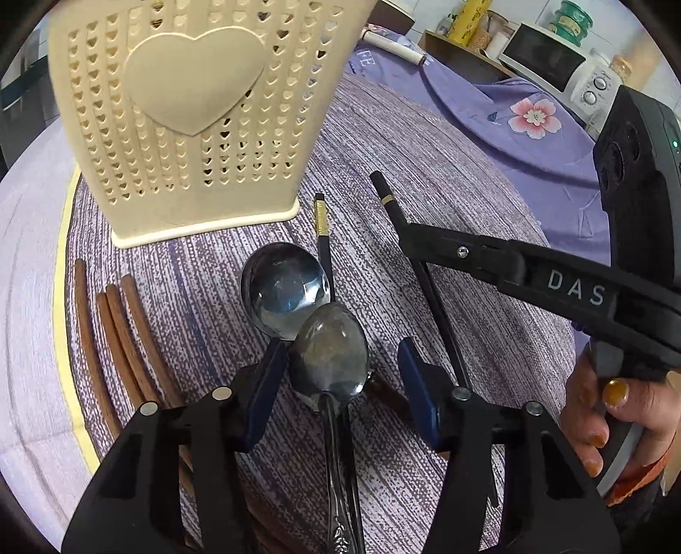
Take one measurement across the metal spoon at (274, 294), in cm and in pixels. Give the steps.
Real size ~ 4.2 cm
Endpoints: (251, 320), (311, 255)
Size in the image = sqrt((311 - 251)**2 + (320 - 255)**2) = 88 px
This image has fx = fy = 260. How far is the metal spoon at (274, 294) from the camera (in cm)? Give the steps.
Depth = focal length * real size / size in the image = 260 * 4.2 / 88 = 12.4 cm
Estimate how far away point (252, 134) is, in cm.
10.5
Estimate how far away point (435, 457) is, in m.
0.11
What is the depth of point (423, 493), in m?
0.10
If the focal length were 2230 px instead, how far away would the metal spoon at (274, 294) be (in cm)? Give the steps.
Depth = focal length * real size / size in the image = 2230 * 4.2 / 88 = 106.4 cm
